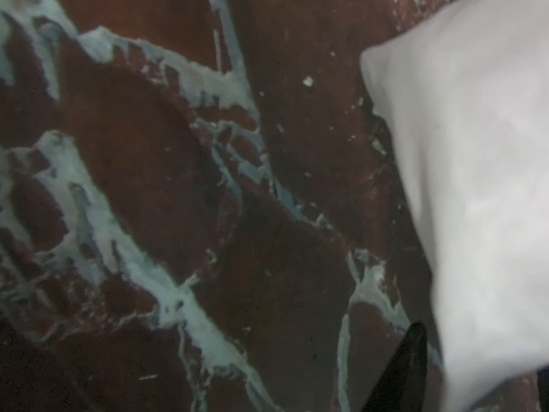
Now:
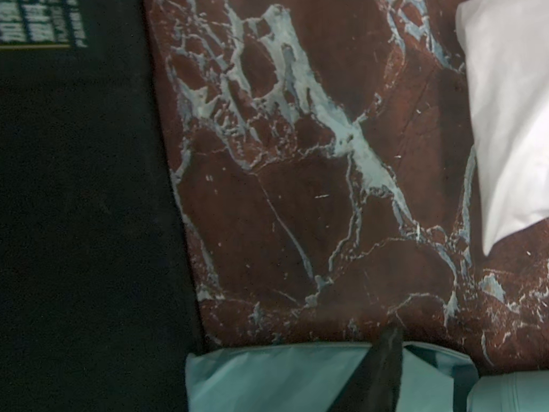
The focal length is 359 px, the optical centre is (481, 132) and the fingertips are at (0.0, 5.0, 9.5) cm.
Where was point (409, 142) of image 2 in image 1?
[260, 311]
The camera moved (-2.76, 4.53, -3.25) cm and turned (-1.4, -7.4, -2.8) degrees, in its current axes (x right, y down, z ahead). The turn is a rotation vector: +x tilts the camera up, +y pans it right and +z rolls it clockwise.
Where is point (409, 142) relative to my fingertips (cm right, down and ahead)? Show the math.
In image 1: (260, 311)
Lens distortion: small
Corrected for the turn = (260, 311) rotated by (1.4, 7.4, 2.8) degrees = (314, 280)
Shift in y = 280 - 142 = 138 px
Pixels from centre = 280 - 132 = 148 px
Depth = (focal length × move down - pixels from centre × move ahead) / shift = (359 × 4.53 - 148 × (-3.25)) / 138 = (1626.27 - (-481)) / 138 = 2107.27 / 138 = 15.3 cm
Right of the camera = (x - centre x) × depth / focal length = (409 - 481) × 15.3 / 359 = -3.1 cm
Down from the camera = (y - centre y) × depth / focal length = (142 - 132) × 15.3 / 359 = 0.4 cm
Offset = (right, down, depth) - fingertips = (-3.1, 0.4, 15.3) - (0.0, 5.0, 9.5) = (-3.1, -4.6, 5.8) cm
If I closed now, would that point be between the fingertips? no
